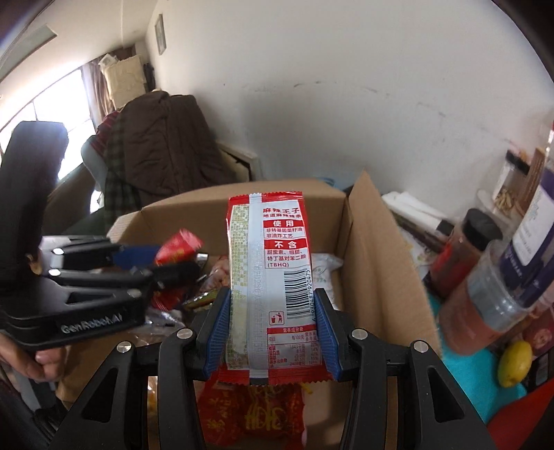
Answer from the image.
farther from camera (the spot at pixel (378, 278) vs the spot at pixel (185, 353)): The spot at pixel (378, 278).
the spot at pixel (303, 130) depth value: 19.4 inches.
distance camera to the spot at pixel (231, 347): 3.9 inches.
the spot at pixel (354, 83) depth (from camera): 12.2 inches.
